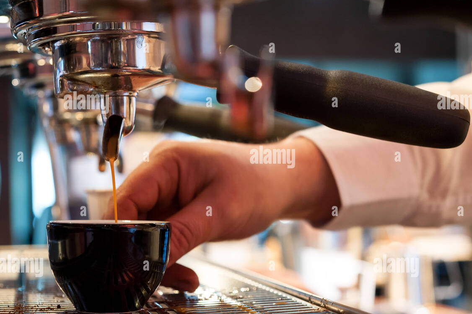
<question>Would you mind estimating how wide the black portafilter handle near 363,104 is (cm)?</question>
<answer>3.0 cm</answer>
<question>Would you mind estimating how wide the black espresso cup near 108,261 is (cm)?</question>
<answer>6.2 cm</answer>
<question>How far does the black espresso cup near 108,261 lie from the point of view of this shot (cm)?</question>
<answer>47.2 cm</answer>
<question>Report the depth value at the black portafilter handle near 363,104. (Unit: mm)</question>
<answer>453 mm</answer>
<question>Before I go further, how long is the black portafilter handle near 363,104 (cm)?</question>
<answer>12.7 cm</answer>
